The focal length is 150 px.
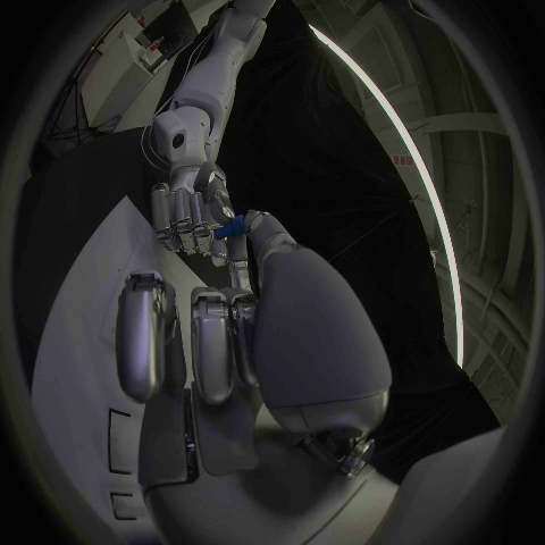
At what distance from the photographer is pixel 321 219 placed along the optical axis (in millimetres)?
798

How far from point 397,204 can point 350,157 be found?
1.552 feet

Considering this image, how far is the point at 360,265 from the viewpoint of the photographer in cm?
80.0

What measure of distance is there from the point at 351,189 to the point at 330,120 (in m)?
0.387

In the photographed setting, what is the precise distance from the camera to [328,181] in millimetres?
764

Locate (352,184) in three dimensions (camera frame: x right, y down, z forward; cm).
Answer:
(51.2, -42.6, 78.2)

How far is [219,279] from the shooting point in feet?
1.223

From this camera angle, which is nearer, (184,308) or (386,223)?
(184,308)

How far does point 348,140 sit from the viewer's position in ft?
2.467

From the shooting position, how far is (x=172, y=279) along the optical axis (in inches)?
7.98

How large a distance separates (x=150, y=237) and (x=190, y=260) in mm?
96

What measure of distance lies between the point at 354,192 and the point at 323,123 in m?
0.401

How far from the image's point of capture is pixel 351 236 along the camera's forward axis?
83.7cm

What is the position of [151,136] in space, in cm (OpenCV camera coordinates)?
(-28.0, -26.1, 24.6)

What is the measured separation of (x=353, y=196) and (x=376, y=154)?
1.260ft

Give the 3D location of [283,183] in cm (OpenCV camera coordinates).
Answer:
(8.0, -37.2, 74.4)

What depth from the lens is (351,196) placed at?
31.20 inches

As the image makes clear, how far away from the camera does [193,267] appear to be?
0.277 metres

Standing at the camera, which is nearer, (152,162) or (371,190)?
(152,162)

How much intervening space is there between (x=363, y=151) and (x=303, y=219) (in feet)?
1.995
